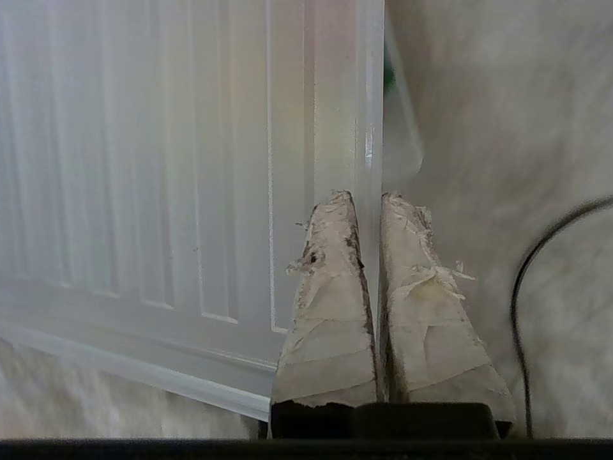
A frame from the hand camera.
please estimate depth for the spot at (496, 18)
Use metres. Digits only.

0.343

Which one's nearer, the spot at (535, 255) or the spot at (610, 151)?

spot at (610, 151)

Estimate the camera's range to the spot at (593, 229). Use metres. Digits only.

0.384

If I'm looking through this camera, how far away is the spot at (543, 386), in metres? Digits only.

0.469

